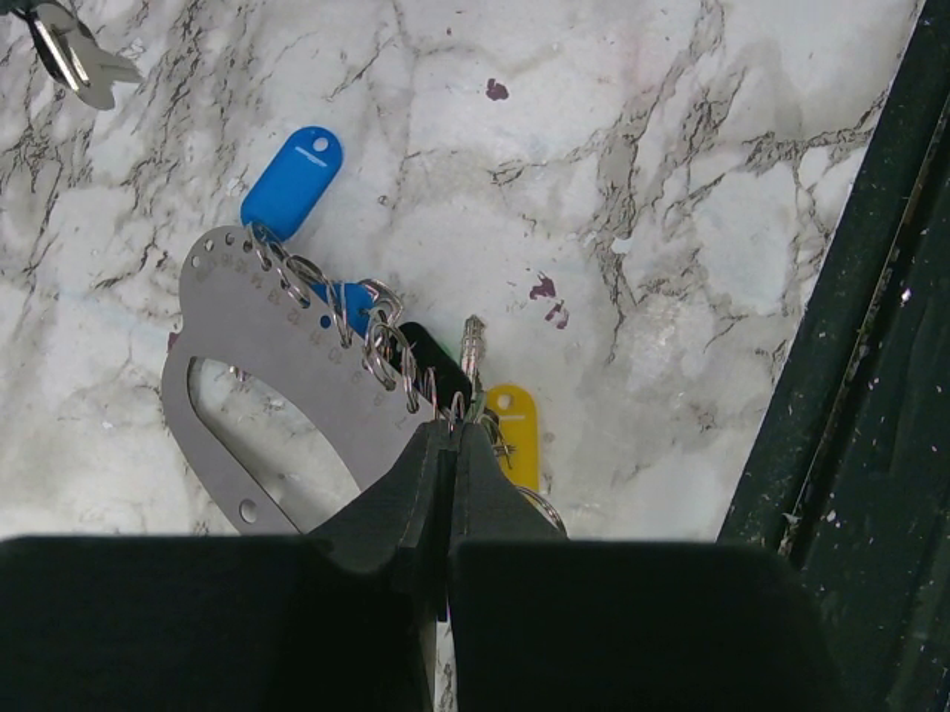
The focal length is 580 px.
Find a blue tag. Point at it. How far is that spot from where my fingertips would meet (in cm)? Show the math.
Where the fingertips would meet: pixel (453, 437), depth ≈ 14.9 cm
Blue tag: pixel (285, 193), depth ≈ 21.0 cm
Ahead = object depth - fingertip depth = 21.0 - 14.9 = 6.1 cm
Right of the fingertips ≈ -6.4 cm
Down from the fingertips ≈ -8.0 cm
Distance = sqrt(ahead^2 + right^2 + down^2) = sqrt(6.1^2 + (-6.4)^2 + (-8.0)^2) = 11.9 cm
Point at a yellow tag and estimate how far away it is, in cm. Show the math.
Position in the image: (512, 404)
Edge pixels: (506, 385), (528, 487)
Size in pixels = sqrt((528 - 506)^2 + (487 - 385)^2) = 104 px
Actual size ≈ 3.6 cm
Distance from the camera = focal length * actual size / size in pixels = 580 * 3.6 / 104 = 20.1 cm
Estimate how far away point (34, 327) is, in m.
0.213
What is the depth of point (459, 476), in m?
0.105
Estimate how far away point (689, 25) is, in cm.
22.4
